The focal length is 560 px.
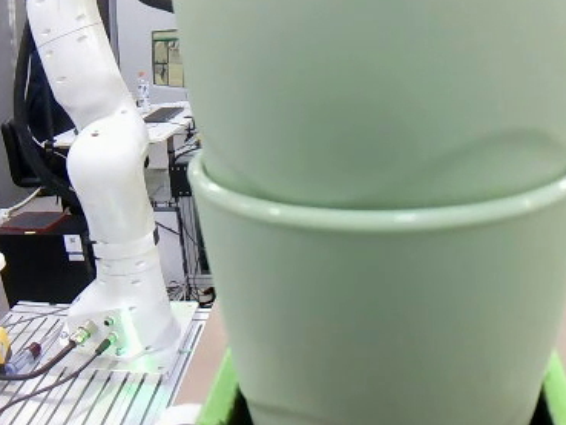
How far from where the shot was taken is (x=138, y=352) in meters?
0.888

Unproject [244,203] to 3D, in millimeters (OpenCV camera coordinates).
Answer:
(-5, -1, 74)

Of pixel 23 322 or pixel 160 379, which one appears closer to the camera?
pixel 160 379

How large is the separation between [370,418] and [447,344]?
1.9 cm

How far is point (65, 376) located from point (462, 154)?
91.7cm

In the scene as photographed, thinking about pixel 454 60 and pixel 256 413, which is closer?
pixel 454 60

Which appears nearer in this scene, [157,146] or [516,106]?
[516,106]

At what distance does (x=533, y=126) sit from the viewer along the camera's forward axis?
0.063 metres

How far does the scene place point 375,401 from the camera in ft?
0.258

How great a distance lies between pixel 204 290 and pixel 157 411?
6.020 ft

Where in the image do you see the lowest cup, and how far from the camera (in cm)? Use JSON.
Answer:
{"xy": [385, 329], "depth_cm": 7.2}

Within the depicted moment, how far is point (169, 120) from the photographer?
2753 mm

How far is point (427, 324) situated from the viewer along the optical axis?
71 millimetres

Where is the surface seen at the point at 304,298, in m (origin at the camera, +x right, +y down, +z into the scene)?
(0.003, 0.012, 0.074)

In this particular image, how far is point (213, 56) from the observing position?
0.068 meters

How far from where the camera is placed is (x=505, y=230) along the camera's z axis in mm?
66

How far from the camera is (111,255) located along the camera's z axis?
34.23 inches
